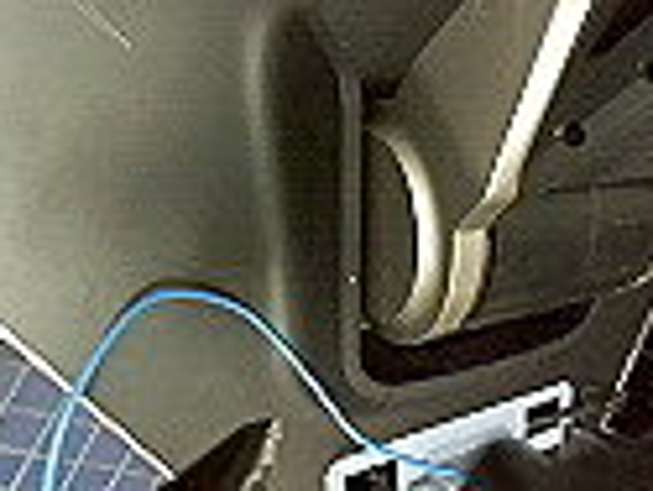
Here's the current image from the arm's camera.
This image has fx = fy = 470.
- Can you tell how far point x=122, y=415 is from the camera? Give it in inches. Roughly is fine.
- 10 in
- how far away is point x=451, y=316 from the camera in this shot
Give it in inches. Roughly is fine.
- 8 in
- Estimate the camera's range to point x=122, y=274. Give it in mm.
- 235 mm
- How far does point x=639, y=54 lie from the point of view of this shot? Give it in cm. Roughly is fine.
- 14 cm
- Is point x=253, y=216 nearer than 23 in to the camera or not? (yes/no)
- Yes
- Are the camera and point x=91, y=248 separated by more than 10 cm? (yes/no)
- Yes
